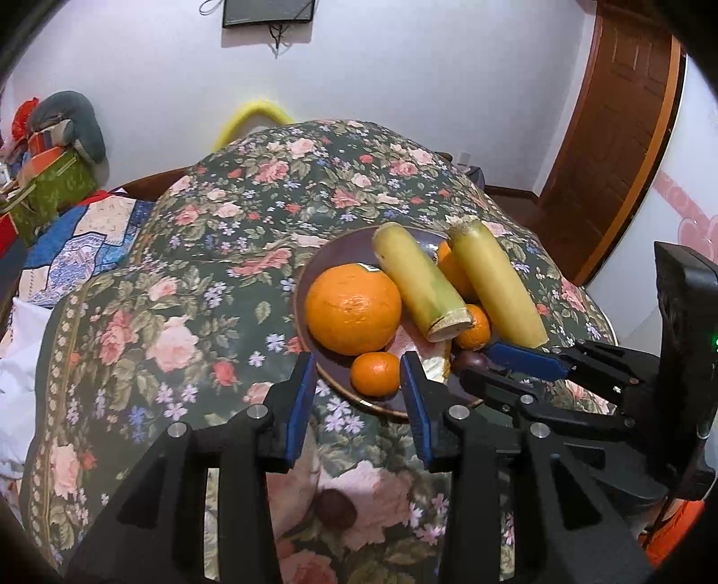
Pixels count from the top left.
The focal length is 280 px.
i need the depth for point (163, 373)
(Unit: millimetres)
The camera is 154 millimetres from point (163, 373).
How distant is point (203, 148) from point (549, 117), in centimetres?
Estimated: 227.3 centimetres.
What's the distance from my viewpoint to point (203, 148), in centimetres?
The camera is 107.9 centimetres from point (203, 148).
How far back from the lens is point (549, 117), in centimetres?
I'd say 138.0 centimetres.
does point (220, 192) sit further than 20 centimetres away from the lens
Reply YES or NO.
YES
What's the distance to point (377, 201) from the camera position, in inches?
The camera is 17.0 inches from point (377, 201).
